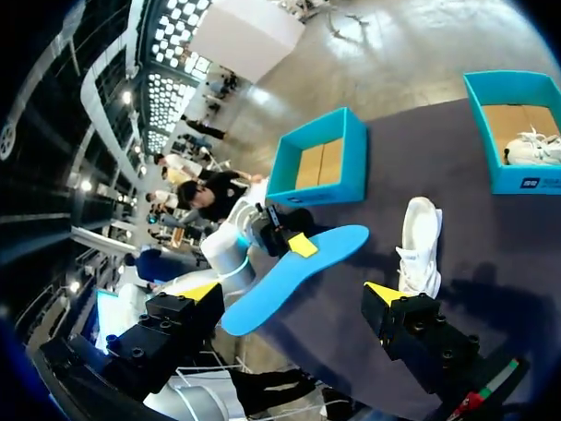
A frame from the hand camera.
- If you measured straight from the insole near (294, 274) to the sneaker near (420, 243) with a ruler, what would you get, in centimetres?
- Looks like 31.1 centimetres.
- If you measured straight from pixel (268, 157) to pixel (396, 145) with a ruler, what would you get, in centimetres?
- Looks like 263.2 centimetres.
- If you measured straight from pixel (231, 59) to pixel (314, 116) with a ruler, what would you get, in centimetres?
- Looks like 455.4 centimetres.
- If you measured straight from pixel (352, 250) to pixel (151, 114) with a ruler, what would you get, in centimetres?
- Looks like 827.3 centimetres.
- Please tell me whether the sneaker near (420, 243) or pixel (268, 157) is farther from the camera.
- Pixel (268, 157) is further.
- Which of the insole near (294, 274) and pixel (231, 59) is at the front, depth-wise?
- Looks like the insole near (294, 274).
